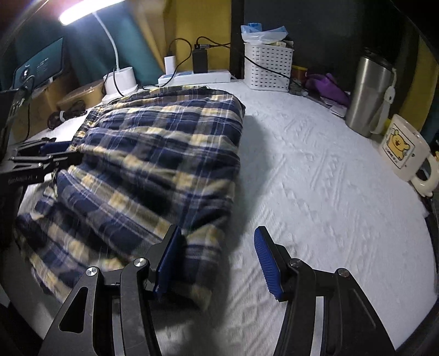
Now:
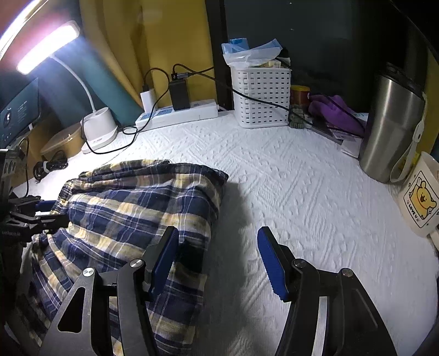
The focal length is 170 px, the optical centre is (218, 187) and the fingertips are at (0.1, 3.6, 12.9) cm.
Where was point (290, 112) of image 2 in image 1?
[290, 82]
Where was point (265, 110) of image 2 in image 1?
[271, 77]
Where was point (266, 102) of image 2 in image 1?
[272, 70]
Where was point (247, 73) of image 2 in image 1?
[259, 48]
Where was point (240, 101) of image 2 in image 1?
[252, 69]
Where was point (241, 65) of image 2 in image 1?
[256, 42]
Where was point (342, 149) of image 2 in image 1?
[331, 111]
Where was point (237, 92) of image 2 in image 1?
[251, 60]
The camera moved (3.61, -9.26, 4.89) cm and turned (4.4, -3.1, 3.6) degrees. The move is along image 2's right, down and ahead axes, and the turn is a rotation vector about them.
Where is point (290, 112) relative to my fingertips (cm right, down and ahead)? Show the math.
Match in image 1: (290, 82)
Lens distortion: too large to triangulate
Depth by eye ≈ 27.5 cm
Right of the camera ≈ 13.5 cm
Down from the camera ≈ -14.1 cm
From the fingertips = (right, down, depth) - fingertips = (13.5, -14.1, 27.5) - (0.1, 3.6, 12.9) = (13.4, -17.7, 14.6) cm
Is that point where the fingertips would close? no
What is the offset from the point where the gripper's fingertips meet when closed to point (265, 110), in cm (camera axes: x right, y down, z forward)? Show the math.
Match in image 1: (271, 77)
Lens distortion: too large to triangulate
Depth by eye ≈ 26.9 cm
Right of the camera ≈ 8.4 cm
Down from the camera ≈ -13.8 cm
From the fingertips = (right, down, depth) - fingertips = (8.4, -13.8, 26.9) - (0.1, 3.6, 12.9) = (8.3, -17.4, 14.0) cm
Is that point where the fingertips would close? no
